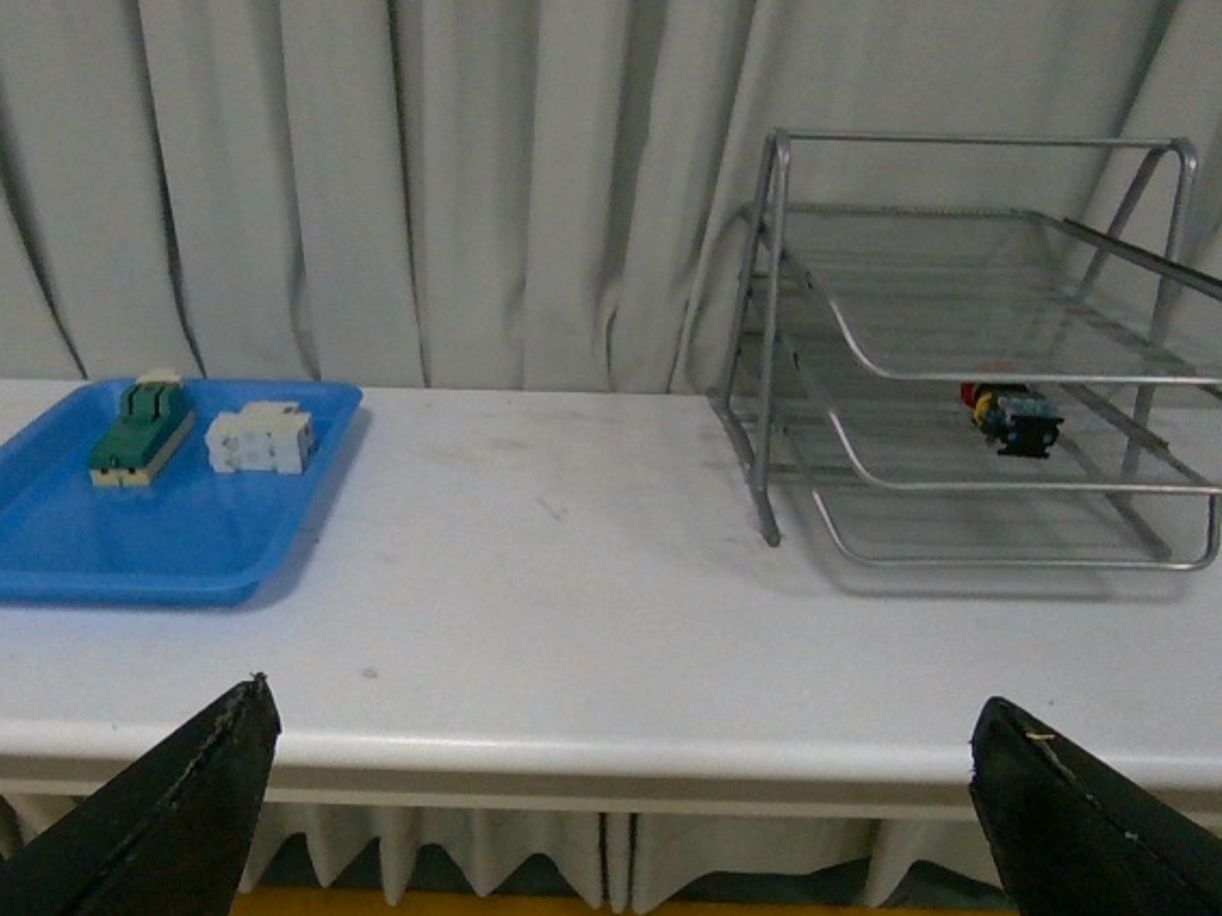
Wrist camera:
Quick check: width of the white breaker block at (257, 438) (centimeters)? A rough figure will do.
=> About 8 cm across.
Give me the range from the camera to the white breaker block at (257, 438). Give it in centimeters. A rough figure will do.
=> 68 cm or so.
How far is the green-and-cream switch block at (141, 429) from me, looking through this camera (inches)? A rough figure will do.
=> 27 in, roughly.
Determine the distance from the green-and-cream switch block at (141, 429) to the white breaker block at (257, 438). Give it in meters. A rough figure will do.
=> Best guess: 0.10 m.
